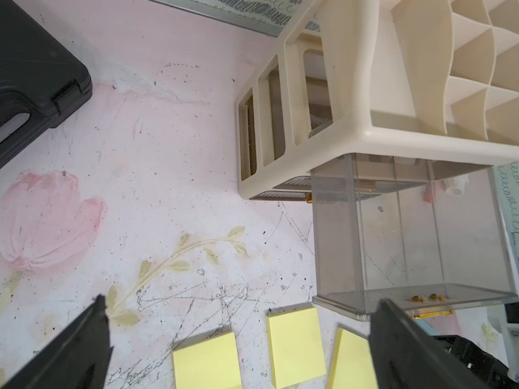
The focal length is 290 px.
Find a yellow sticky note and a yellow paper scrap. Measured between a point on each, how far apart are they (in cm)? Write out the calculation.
Yellow sticky note: pixel (207, 372), depth ≈ 34.3 cm
Yellow paper scrap: pixel (297, 356), depth ≈ 38.7 cm
Difference across the image ≈ 11.4 cm
Depth difference = 38.7 − 34.3 = 4.4 cm
Distance = √(difference across the image² + depth difference²) = √(11.4² + 4.4²) = 12.2 cm
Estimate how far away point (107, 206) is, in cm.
36.5
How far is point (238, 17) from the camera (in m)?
0.547
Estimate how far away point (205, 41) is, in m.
0.490
